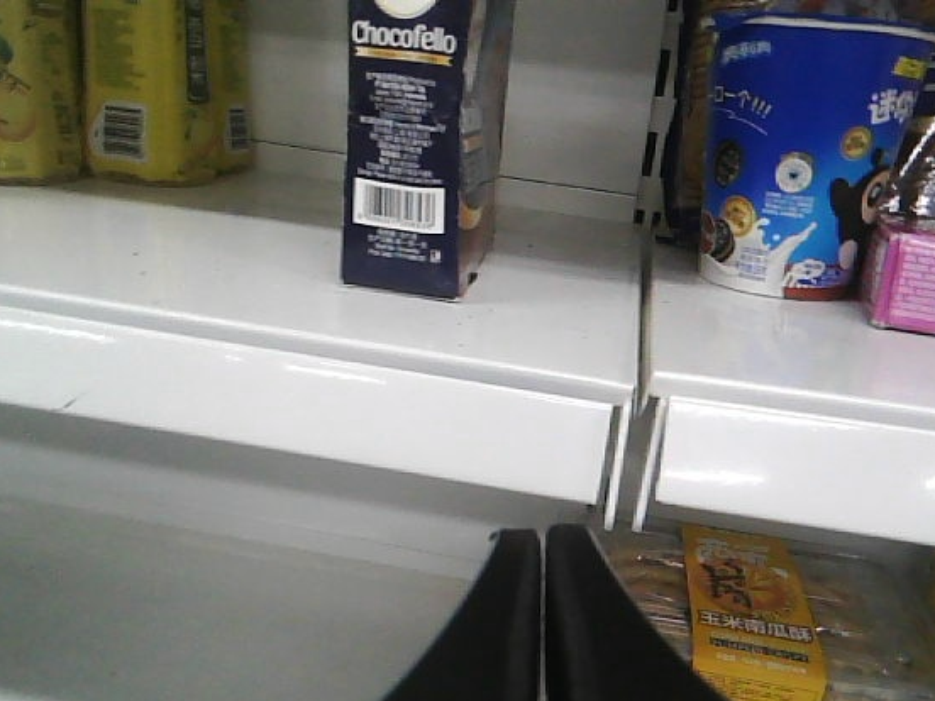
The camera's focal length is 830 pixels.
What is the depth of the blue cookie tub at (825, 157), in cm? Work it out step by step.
Physical span ≈ 7.5 cm
Edges: (707, 143), (892, 166)
Span in the image = sqrt((892 - 707)^2 + (166 - 143)^2) = 186 px
Depth = focal length * physical span / span in the image = 830 * 7.5 / 186 = 33.5 cm
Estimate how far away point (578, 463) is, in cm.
23.0
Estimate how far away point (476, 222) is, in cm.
33.5
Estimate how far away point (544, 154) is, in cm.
55.4
